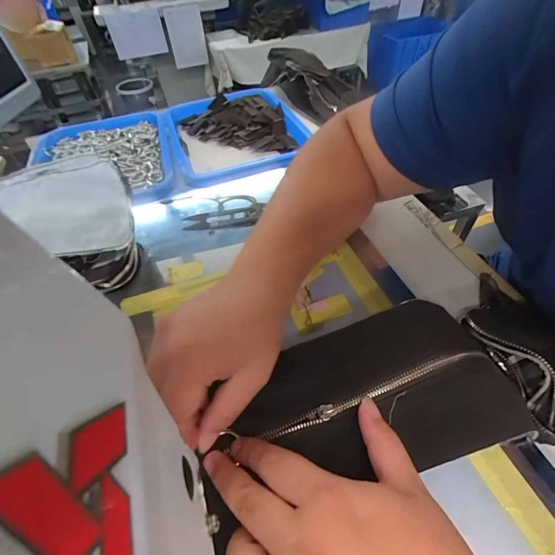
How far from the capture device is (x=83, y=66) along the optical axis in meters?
1.721

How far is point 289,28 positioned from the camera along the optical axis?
1.851m

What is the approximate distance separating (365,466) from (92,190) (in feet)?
1.162

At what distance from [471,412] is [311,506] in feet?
0.429

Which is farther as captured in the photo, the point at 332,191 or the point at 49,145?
the point at 49,145

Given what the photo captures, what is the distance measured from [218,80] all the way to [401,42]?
1.315 metres

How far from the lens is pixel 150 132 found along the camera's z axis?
582 millimetres

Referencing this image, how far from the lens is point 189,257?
0.374 metres

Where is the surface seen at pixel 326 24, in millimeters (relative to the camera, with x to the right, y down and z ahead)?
(291, -1496, 1887)

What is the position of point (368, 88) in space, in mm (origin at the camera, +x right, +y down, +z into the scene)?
(625, -1296, 2185)

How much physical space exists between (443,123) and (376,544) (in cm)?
29.3

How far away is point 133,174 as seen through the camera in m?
0.520

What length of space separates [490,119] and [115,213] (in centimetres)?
33.9

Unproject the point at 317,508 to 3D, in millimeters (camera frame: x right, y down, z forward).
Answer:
(21, 123, 169)

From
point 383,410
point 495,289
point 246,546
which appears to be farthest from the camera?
point 495,289

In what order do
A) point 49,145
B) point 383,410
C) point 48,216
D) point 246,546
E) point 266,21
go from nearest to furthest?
point 246,546, point 383,410, point 48,216, point 49,145, point 266,21

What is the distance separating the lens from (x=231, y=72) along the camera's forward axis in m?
1.919

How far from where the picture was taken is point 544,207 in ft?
0.788

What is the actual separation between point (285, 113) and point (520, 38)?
0.439 meters

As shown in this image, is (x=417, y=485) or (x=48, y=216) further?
(x=48, y=216)

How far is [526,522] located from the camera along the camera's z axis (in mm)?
203

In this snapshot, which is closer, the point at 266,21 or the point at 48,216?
the point at 48,216

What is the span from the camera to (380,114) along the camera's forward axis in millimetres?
320
